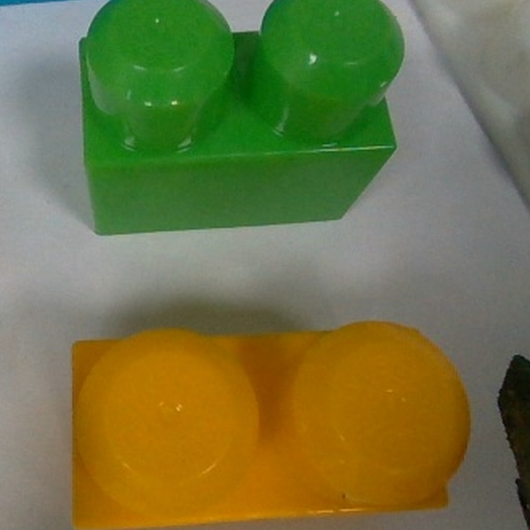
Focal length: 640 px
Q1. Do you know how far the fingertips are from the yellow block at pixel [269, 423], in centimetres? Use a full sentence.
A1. Distance from the claw tips to the yellow block at pixel [269, 423] is estimated at 1.0 centimetres.

